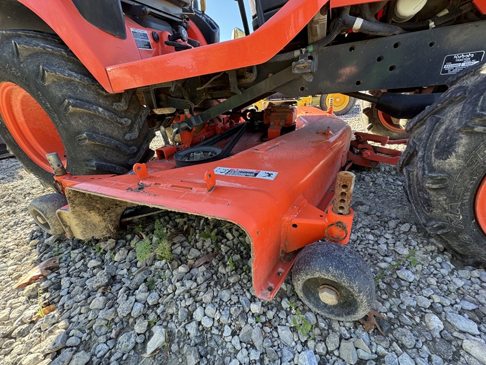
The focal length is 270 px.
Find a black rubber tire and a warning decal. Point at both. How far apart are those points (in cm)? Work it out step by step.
Black rubber tire: pixel (335, 276), depth ≈ 60.8 cm
Warning decal: pixel (246, 173), depth ≈ 81.5 cm
Gap across the image ≈ 30.9 cm
Depth gap = 81.5 − 60.8 = 20.7 cm
Distance = √(gap across the image² + depth gap²) = √(30.9² + 20.7²) = 37.2 cm
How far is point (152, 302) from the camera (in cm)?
77.7
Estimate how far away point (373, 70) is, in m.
0.857
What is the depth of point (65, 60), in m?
0.914
